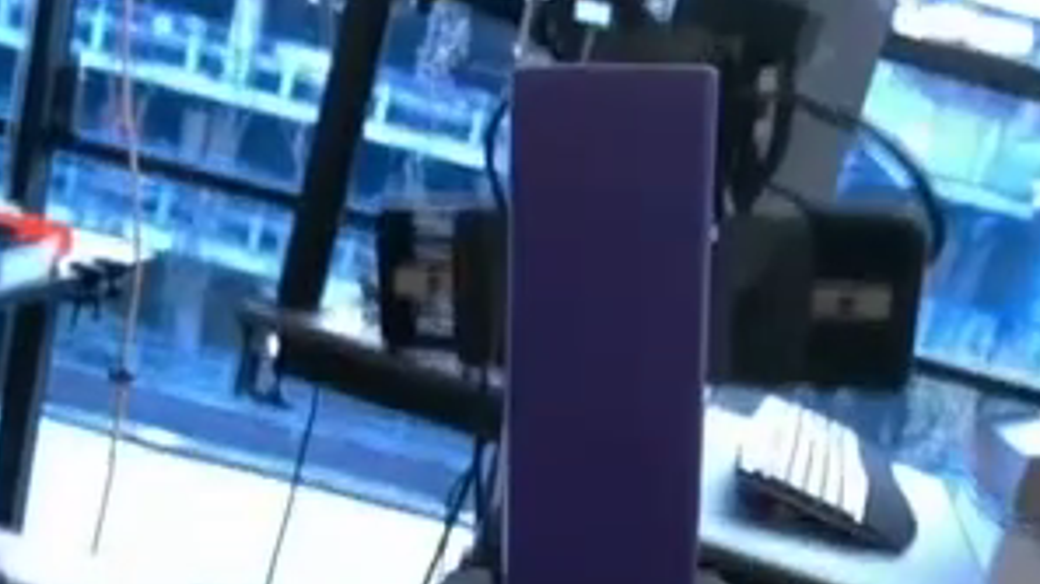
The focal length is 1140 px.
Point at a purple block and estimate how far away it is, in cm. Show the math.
Location: (607, 120)
Endpoints: (504, 542), (693, 547)
Apparent span = √((693 - 504)² + (547 - 542)²) = 189 px
Actual span ≈ 1.4 cm
Distance from the camera = focal length · actual span / apparent span = 1140 · 1.4 / 189 = 8.4 cm
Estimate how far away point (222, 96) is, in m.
3.38
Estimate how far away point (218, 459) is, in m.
3.35
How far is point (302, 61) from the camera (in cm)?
334.3
